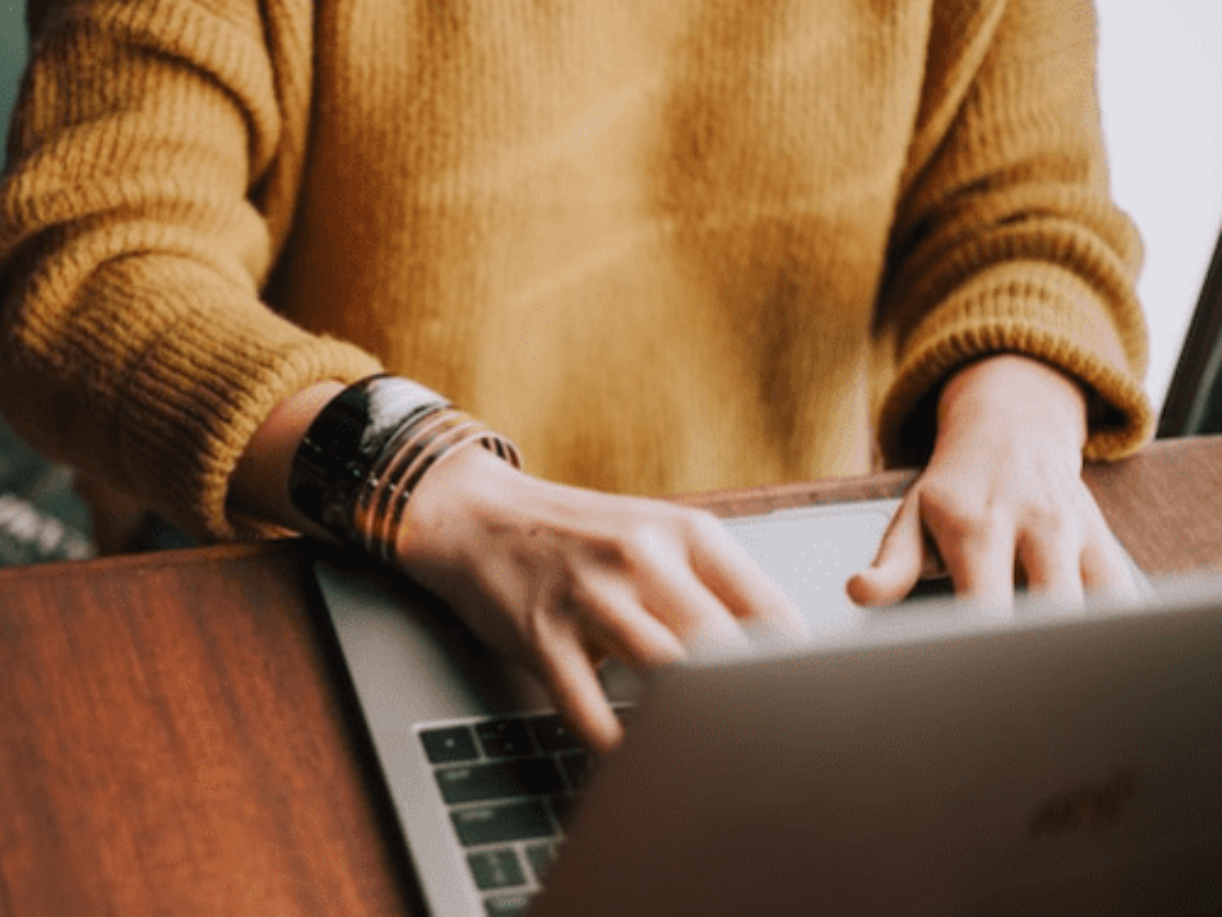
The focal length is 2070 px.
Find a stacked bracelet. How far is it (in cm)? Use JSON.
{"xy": [377, 458], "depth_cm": 65.8}
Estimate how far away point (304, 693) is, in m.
0.61
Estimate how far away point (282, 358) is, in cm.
67.5
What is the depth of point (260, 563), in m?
0.65
